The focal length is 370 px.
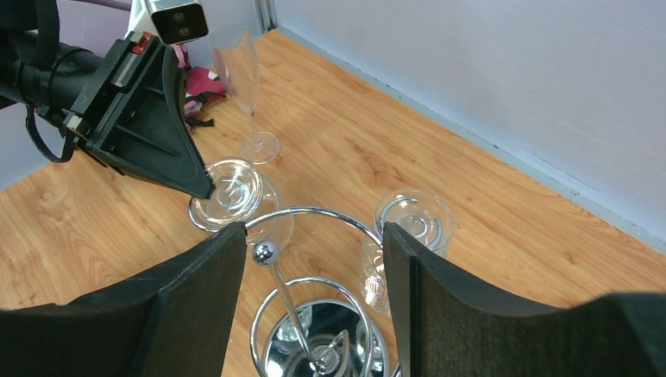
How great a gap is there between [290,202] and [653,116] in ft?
1.543

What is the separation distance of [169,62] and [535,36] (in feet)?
1.454

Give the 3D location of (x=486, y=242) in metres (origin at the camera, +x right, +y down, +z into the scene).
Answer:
(0.212, 0.075, 0.513)

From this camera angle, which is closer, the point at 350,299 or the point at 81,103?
the point at 81,103

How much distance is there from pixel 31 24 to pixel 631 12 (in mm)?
555

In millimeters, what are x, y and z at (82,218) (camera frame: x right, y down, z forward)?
(-378, 45, 550)

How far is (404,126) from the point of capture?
0.638 meters

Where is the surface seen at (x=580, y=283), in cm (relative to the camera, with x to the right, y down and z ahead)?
(31.6, 12.1, 47.6)

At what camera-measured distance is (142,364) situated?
0.067m

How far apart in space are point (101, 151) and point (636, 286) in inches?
23.92

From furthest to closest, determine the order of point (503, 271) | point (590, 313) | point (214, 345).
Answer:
point (503, 271) → point (214, 345) → point (590, 313)

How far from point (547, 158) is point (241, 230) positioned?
568 millimetres

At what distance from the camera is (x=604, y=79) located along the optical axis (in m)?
0.449

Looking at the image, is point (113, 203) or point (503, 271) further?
point (113, 203)

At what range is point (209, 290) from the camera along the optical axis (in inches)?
4.07

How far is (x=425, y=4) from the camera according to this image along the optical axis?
0.555 meters

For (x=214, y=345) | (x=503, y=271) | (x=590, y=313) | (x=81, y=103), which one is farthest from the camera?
(x=503, y=271)

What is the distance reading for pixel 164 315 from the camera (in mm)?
76

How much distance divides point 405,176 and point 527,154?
201 millimetres

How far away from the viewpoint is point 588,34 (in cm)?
43.1

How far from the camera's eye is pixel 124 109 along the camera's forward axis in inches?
10.36

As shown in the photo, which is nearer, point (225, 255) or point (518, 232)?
point (225, 255)

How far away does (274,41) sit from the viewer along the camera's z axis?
2.583ft
